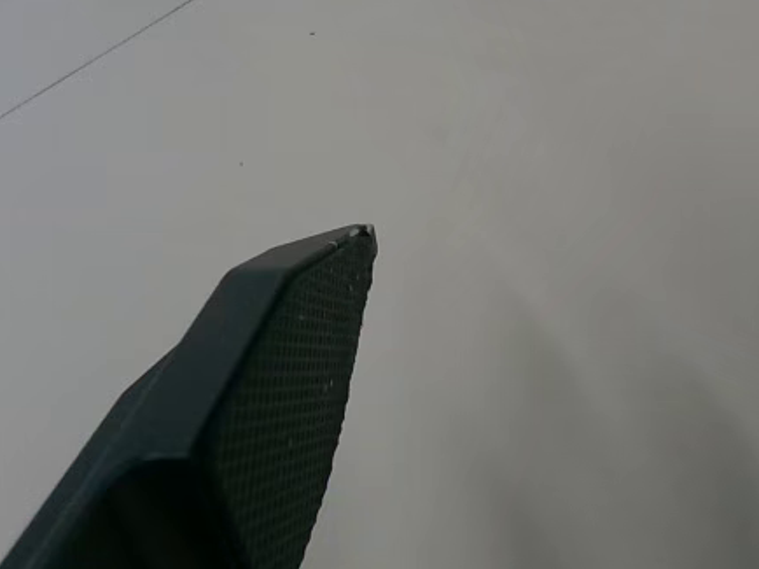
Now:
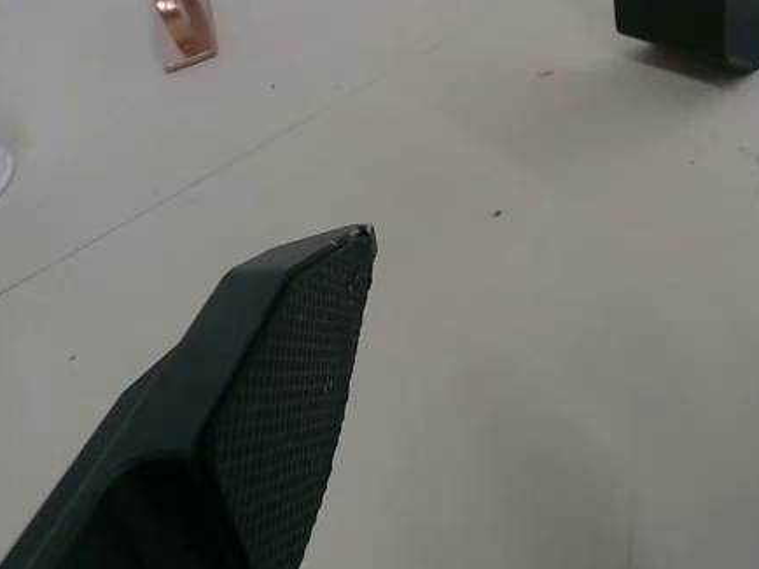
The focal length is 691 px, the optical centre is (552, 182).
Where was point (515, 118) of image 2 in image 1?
out of view
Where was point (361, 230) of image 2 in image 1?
on the gripper
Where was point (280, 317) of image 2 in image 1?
on the gripper
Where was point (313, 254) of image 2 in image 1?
on the gripper
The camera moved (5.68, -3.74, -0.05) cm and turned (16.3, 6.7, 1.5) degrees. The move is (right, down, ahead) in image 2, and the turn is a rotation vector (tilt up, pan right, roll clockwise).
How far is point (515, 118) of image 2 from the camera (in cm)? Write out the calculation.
Same point in image 1: out of view, so can't triangulate
Estimated depth: about 28.3 cm
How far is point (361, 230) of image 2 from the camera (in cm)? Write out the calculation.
Same point in image 1: it moves with the camera, so can't triangulate
Estimated depth: about 10.1 cm
